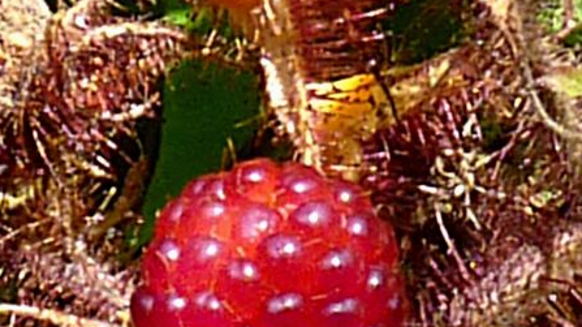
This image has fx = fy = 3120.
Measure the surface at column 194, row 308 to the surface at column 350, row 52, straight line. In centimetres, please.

2 centimetres

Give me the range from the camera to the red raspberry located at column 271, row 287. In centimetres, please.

14 centimetres

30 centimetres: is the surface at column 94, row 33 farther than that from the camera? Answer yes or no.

No

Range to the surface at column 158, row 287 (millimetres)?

141 millimetres

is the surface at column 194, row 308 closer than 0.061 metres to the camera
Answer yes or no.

No

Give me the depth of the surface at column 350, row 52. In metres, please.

0.15 metres

